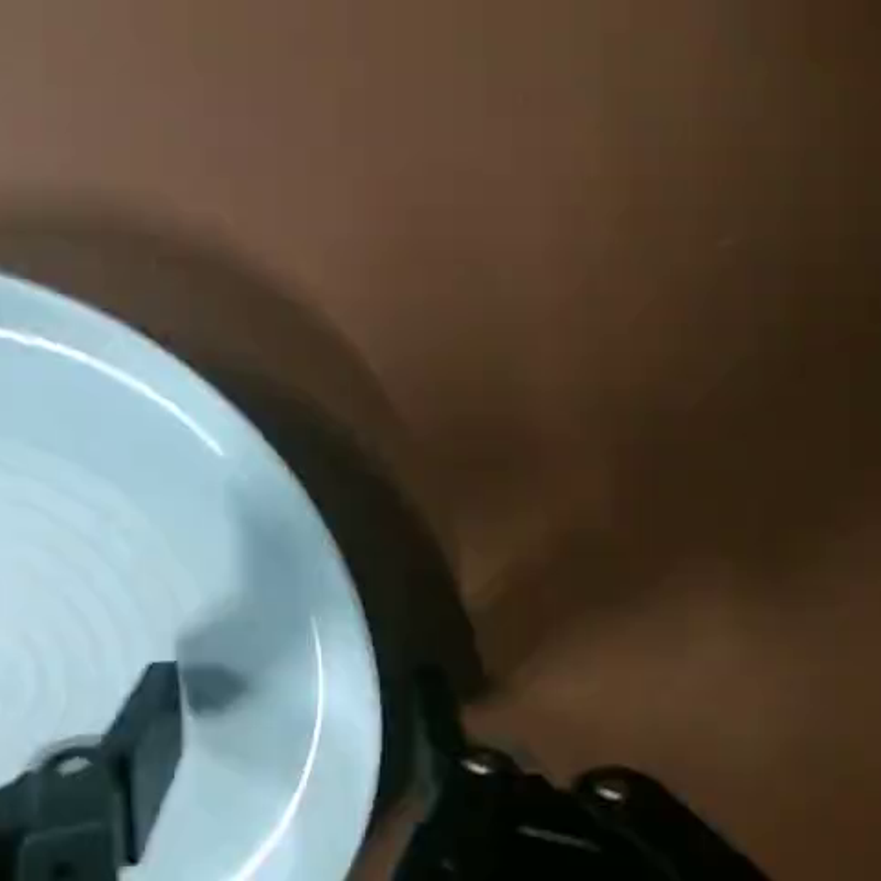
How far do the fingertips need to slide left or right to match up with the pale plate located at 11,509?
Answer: 2.5 in left
